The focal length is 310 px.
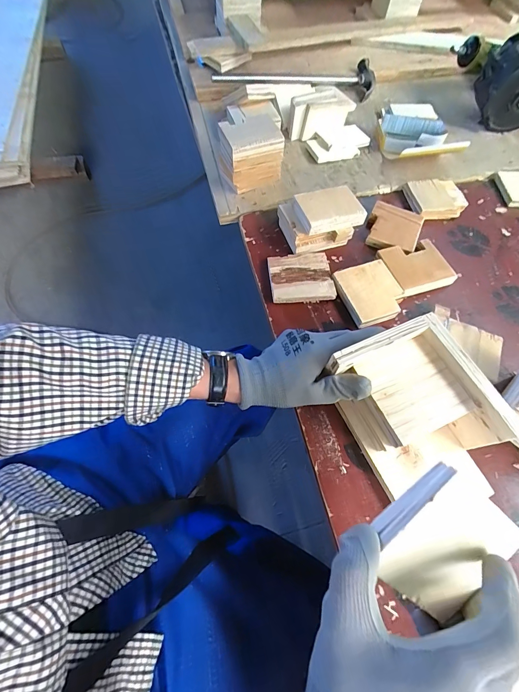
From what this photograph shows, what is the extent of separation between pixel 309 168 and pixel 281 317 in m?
0.33

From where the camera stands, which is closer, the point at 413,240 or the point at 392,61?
the point at 413,240

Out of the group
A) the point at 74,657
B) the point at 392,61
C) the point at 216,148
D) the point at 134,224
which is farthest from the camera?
the point at 134,224

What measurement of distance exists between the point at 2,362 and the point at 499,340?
1.796 ft

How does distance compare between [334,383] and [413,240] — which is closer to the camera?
[334,383]

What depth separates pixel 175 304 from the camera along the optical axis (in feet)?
4.70

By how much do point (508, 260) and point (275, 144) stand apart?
1.371 feet

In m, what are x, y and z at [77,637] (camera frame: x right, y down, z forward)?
(-0.171, 0.273, 0.289)

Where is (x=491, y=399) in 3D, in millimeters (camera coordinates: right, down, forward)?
(222, 51, 296)

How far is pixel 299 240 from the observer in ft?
1.53

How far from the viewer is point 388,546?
20.6cm

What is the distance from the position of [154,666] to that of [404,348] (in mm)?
440

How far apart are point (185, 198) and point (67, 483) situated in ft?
3.98

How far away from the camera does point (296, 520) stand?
88.8cm

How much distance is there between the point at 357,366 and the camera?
12.82 inches

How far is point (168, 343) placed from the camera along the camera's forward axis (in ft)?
1.10

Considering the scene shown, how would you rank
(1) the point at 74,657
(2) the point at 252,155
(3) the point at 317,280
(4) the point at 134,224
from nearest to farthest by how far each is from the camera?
(1) the point at 74,657 < (3) the point at 317,280 < (2) the point at 252,155 < (4) the point at 134,224

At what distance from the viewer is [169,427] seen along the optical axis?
0.46 metres

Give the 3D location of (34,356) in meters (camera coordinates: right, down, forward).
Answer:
(-0.195, 0.009, 0.267)

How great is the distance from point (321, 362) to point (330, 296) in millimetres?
142

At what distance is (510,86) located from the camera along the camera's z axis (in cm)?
56.8

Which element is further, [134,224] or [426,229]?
[134,224]

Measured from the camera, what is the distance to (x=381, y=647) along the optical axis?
0.17 meters
